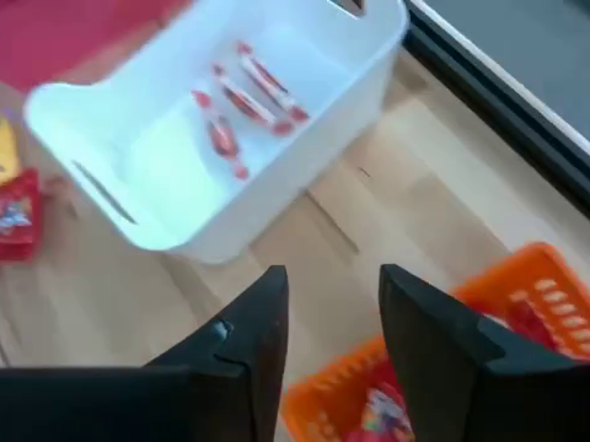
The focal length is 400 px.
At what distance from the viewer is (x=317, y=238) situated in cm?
26.7

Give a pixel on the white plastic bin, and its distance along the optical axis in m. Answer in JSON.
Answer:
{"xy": [178, 117], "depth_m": 0.304}

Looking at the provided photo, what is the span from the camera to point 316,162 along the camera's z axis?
0.256 meters

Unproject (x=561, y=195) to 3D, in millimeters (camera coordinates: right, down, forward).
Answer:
(174, -17, 254)

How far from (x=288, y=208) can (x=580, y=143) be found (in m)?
0.193

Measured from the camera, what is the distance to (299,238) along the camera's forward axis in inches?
10.57

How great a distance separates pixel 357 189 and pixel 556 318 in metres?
0.137

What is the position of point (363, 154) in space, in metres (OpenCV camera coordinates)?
(0.048, -0.047, 0.281)

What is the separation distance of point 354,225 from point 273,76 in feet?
0.420

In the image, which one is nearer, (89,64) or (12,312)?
(12,312)

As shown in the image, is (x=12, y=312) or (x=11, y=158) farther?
(x=11, y=158)

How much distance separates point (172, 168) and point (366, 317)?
17.1 cm

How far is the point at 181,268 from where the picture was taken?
27.3 centimetres

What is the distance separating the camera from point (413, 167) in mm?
273

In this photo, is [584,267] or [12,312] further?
[12,312]

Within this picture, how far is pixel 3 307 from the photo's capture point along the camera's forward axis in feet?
0.919

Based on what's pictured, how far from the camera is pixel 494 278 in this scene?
0.193 metres

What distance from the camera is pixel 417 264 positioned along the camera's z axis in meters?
0.253
